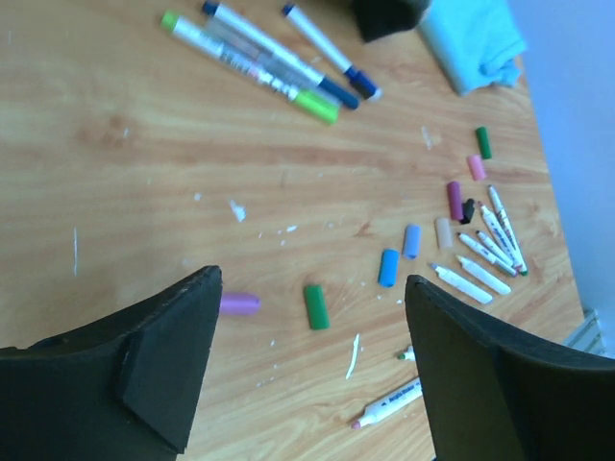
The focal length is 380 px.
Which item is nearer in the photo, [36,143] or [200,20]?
[36,143]

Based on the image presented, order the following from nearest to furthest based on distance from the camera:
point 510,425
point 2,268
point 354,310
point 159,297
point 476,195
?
1. point 510,425
2. point 159,297
3. point 2,268
4. point 354,310
5. point 476,195

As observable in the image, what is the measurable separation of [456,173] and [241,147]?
0.933ft

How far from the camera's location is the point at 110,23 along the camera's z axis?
210mm

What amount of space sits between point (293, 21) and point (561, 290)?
56.4 cm

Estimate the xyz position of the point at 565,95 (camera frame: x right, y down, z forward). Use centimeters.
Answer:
(45.3, -24.9, 66.7)

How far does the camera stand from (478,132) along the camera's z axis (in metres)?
0.485

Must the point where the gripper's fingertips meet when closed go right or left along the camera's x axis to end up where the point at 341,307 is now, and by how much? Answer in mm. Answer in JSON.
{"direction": "right", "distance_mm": 22}

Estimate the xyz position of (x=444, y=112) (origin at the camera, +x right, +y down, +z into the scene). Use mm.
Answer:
(156, -144, 444)

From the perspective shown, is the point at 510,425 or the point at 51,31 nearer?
the point at 510,425

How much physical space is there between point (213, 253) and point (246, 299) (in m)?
0.034

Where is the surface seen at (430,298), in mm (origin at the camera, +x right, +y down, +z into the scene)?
(37, 20, 119)

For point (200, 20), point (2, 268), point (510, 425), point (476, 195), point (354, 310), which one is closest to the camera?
point (510, 425)

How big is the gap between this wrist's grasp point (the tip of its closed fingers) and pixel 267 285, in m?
0.102

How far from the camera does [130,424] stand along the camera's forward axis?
8.1 centimetres

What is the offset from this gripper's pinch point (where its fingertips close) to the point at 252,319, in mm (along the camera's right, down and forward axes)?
(-37, 35, 84)

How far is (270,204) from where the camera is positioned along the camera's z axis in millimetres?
259

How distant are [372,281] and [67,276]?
21.3cm

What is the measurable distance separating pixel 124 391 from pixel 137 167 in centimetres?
15.7

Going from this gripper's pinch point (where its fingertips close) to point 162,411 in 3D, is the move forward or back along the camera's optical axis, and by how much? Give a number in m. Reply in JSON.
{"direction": "back", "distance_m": 0.052}

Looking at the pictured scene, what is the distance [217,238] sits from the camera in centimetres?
22.9

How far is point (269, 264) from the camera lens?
24.9 centimetres

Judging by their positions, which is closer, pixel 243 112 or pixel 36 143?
pixel 36 143

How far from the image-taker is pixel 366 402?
0.282m

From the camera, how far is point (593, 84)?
0.636m

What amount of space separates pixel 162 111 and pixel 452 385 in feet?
0.684

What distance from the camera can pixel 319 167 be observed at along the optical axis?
295 millimetres
